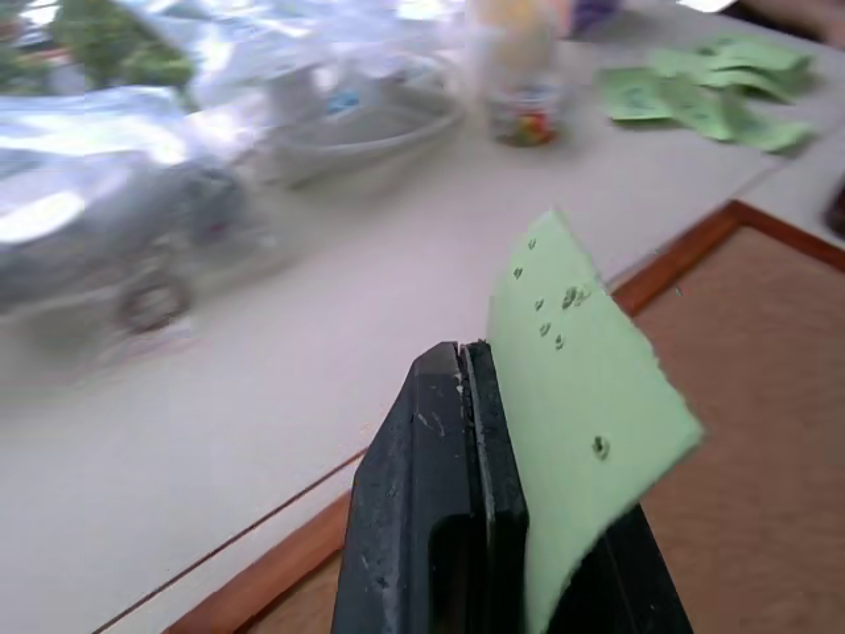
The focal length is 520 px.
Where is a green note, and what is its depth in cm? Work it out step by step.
Location: (629, 89)
Edges: (603, 95), (658, 92)
Span in the image = √((658 - 603)² + (95 - 92)²) = 55 px
Real span ≈ 4.5 cm
Depth = focal length · real span / span in the image = 520 · 4.5 / 55 = 42.5 cm
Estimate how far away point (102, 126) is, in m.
0.296
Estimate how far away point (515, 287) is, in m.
0.083
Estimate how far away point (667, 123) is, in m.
0.424
